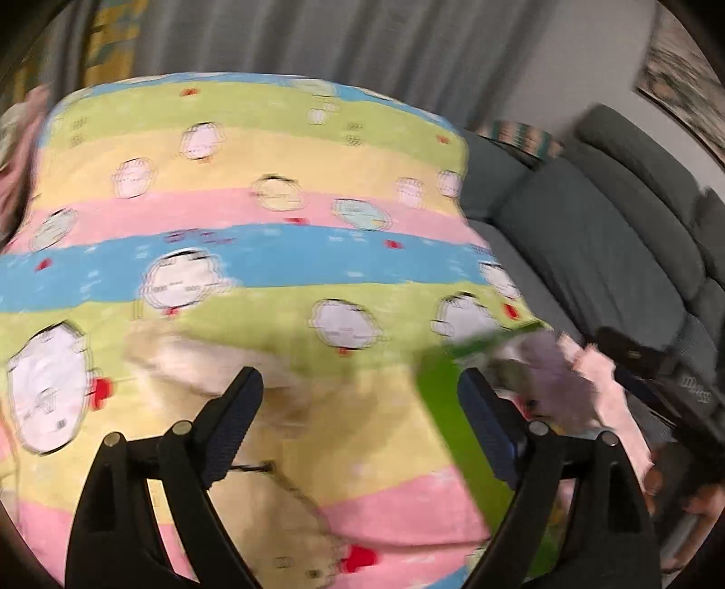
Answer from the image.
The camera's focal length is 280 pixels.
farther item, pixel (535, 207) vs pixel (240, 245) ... Pixel (535, 207).
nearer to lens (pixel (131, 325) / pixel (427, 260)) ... Pixel (131, 325).
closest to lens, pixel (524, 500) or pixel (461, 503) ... Pixel (524, 500).
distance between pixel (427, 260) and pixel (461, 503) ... 37.3 cm.
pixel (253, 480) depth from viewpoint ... 17.3 cm.
